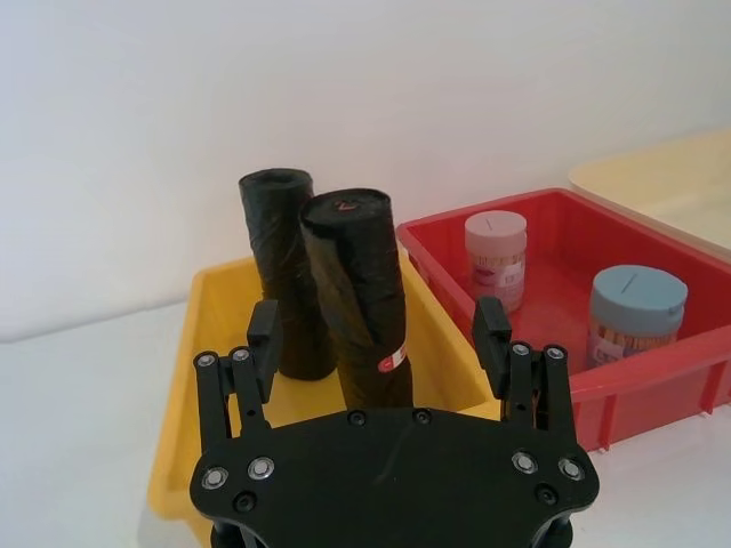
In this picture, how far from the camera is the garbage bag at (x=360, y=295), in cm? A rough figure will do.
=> 23 centimeters
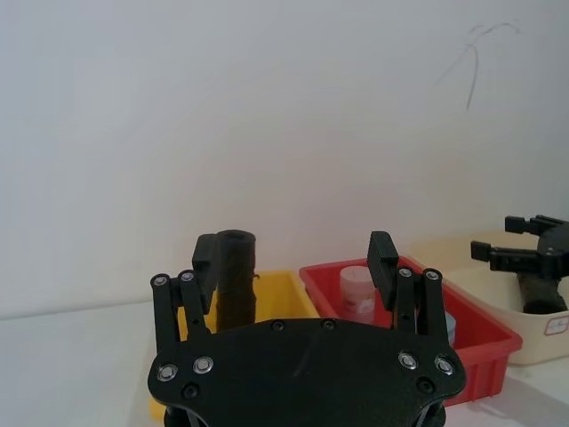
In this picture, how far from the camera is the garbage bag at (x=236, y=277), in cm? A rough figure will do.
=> 41 centimeters
